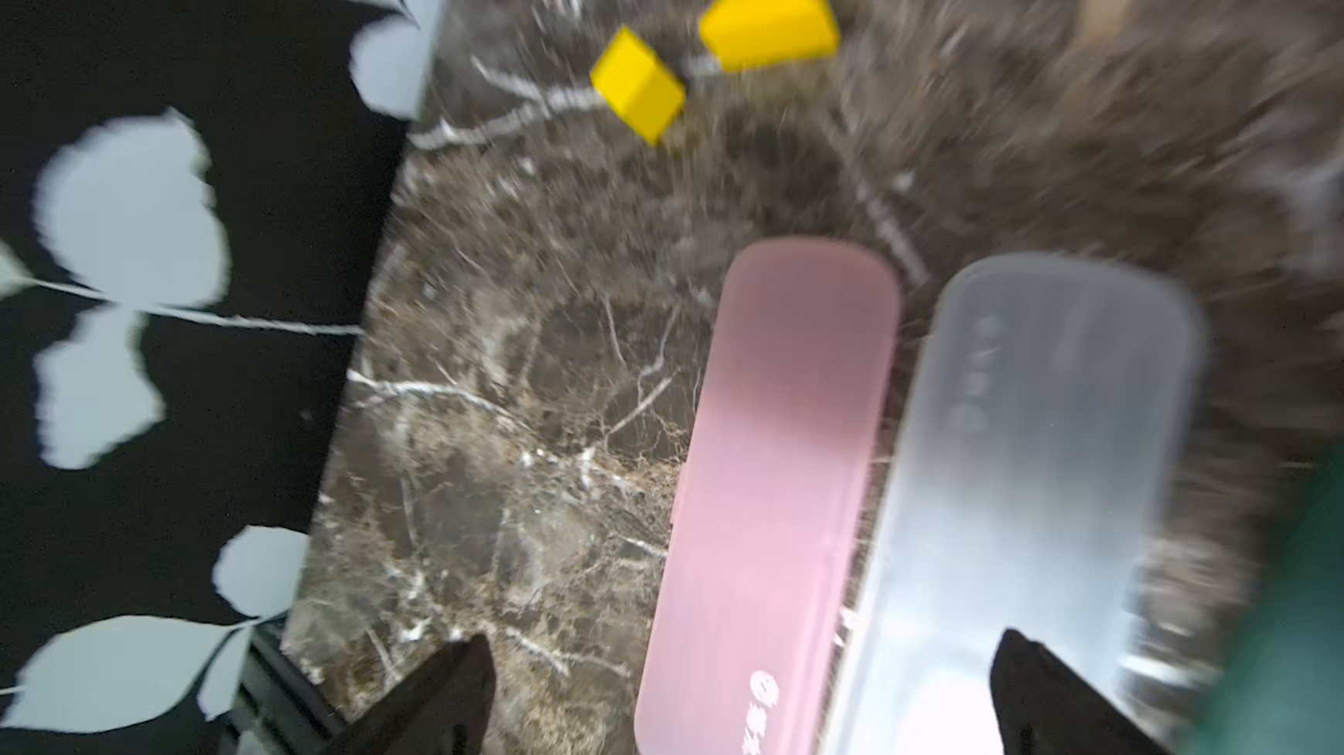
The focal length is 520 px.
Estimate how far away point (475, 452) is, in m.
0.310
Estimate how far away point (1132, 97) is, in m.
0.180
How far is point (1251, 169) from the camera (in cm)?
16.4
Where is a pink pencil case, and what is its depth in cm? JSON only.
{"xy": [770, 492], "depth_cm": 22.4}
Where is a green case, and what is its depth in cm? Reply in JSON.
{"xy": [1342, 724], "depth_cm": 14.1}
